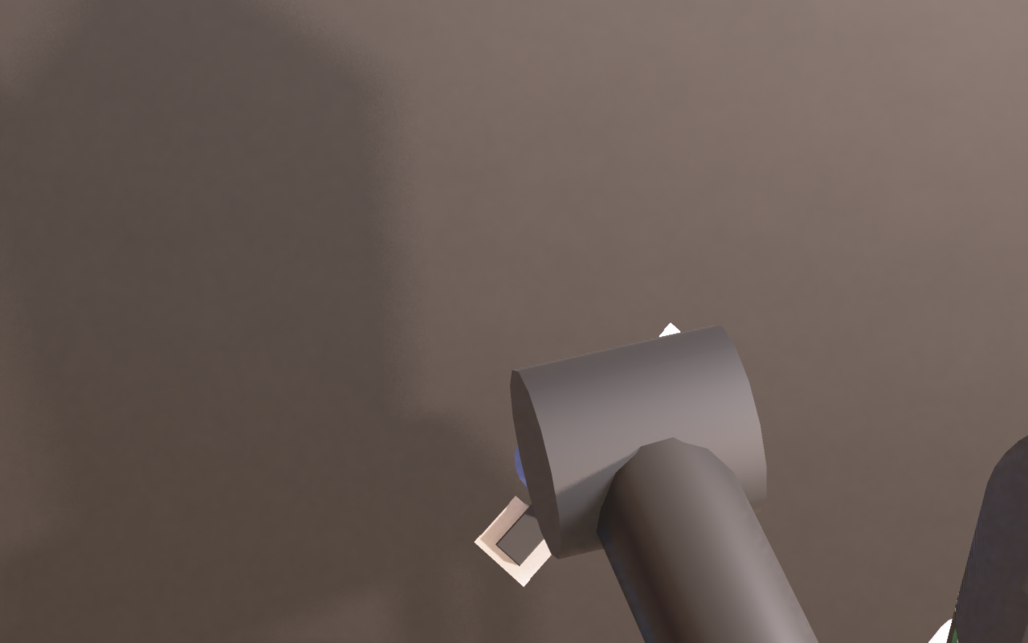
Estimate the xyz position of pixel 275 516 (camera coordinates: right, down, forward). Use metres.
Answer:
(-0.166, 0.135, 1.763)

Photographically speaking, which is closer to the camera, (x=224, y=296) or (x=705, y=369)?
(x=705, y=369)

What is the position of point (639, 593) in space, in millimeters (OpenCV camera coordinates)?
(36, 78, 729)

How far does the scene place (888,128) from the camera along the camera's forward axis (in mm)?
1393

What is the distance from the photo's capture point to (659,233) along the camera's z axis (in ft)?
4.859

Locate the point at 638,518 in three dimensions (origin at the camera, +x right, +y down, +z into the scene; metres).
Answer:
(0.036, 0.057, 0.736)

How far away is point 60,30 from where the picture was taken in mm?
1373

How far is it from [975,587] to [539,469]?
237mm

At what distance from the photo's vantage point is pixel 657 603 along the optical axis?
72.2cm

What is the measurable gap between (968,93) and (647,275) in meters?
0.241

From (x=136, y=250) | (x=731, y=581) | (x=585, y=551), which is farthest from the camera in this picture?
(x=136, y=250)

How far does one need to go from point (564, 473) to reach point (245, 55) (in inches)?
26.84

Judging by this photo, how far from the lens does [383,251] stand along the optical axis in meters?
1.513

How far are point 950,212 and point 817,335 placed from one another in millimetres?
140

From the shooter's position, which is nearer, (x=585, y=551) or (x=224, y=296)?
(x=585, y=551)

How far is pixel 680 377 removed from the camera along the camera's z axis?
0.756 m

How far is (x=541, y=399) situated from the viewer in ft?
2.467

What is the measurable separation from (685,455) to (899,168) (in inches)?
27.78

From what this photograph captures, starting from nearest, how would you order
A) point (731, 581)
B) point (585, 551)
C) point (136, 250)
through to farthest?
point (731, 581) < point (585, 551) < point (136, 250)

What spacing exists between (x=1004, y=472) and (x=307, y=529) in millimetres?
926

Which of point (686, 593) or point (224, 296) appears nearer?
point (686, 593)

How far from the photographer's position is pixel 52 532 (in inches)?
70.88

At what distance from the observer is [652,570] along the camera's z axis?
0.726 meters
